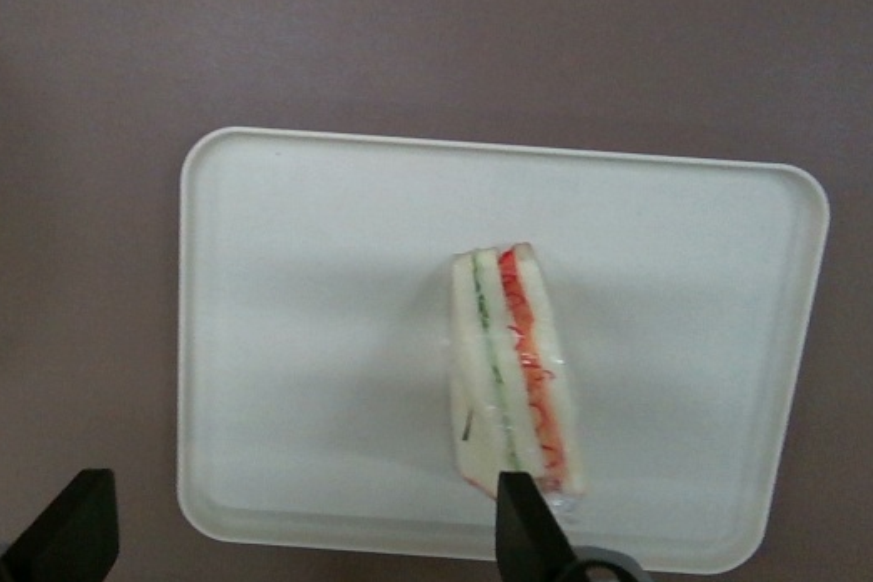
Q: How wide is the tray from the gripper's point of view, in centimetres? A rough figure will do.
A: 27 centimetres
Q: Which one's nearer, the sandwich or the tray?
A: the sandwich
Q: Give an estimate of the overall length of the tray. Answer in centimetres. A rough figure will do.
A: 39 centimetres
